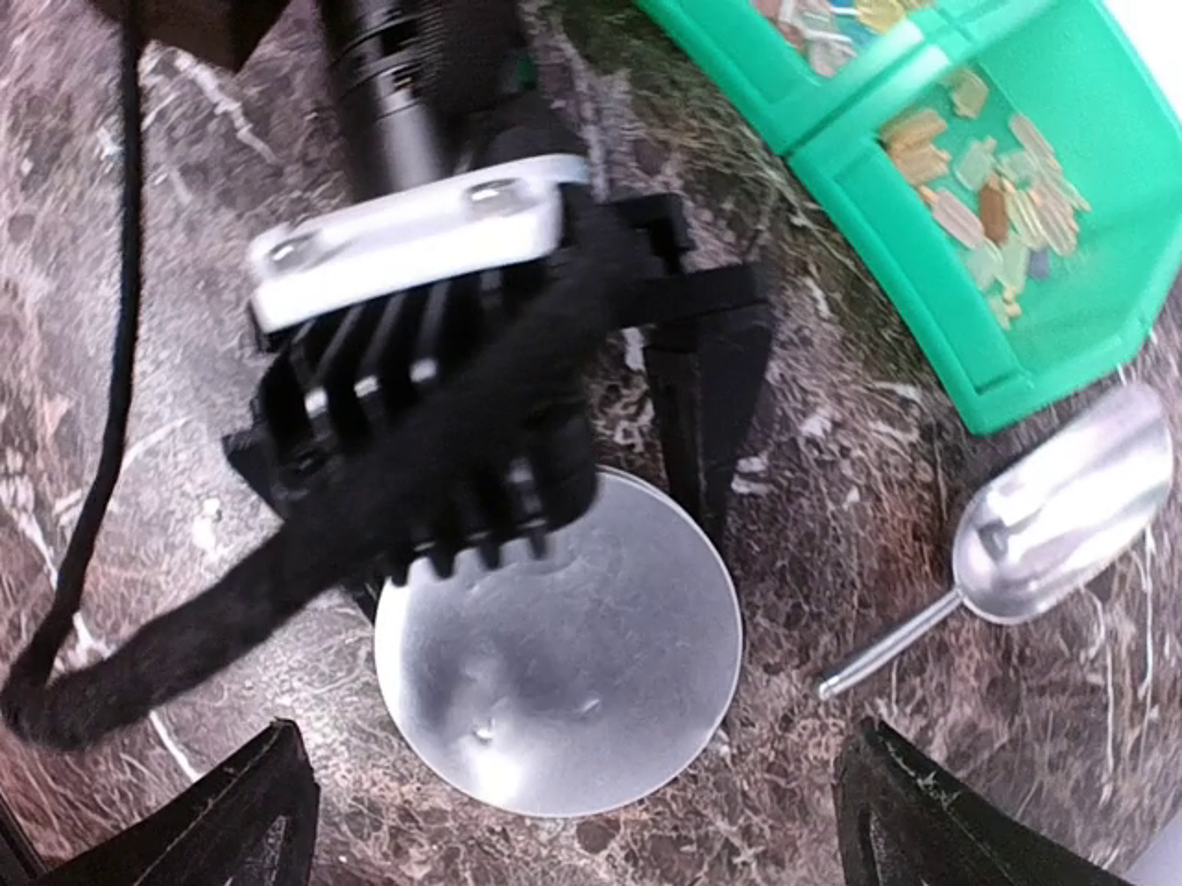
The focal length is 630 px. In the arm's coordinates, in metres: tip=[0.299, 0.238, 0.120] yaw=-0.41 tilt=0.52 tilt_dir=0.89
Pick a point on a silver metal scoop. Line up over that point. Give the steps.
Silver metal scoop: at (1068, 508)
Going straight down, the gripper lands at: (545, 675)
Gap right in the image ≈ 0.198 m
Gap up in the image ≈ 0.031 m
Image right, in the arm's axes = (cos(yaw), sin(yaw)) = (cos(-0.41), sin(-0.41)) = (0.917, -0.399)
Image up, in the arm's axes = (-sin(yaw), cos(yaw)) = (0.399, 0.917)
Move = gap right · image right + gap up · image up = 0.198 · (0.917, -0.399) + 0.031 · (0.399, 0.917) = (0.194, -0.051) m
Target = tip + move = (0.299, 0.238) + (0.194, -0.051) = (0.493, 0.187) m
Distance to move = √(0.194² + (-0.051)²) = 0.201 m
Lined up already (within 0.02 m)? 0.201 ≥ 0.02, so no
